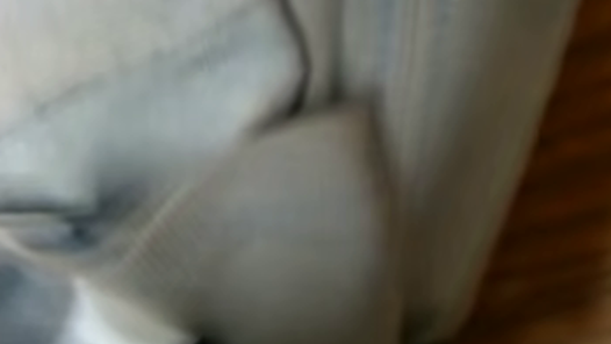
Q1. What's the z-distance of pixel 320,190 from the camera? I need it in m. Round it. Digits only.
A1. 0.08

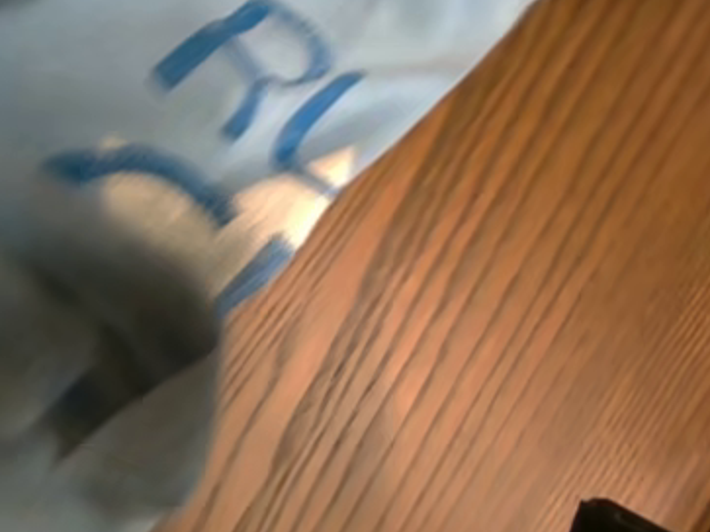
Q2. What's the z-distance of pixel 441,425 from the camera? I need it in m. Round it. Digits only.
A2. 0.19

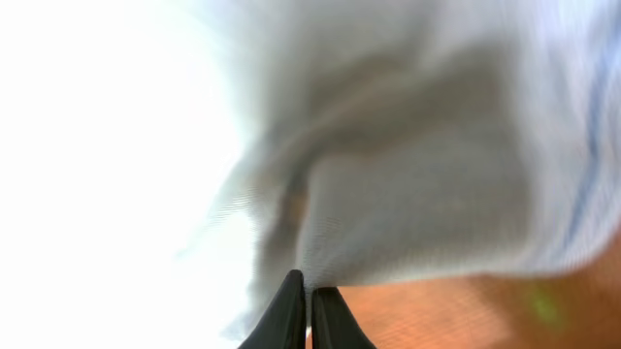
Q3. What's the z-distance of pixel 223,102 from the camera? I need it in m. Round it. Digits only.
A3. 0.13

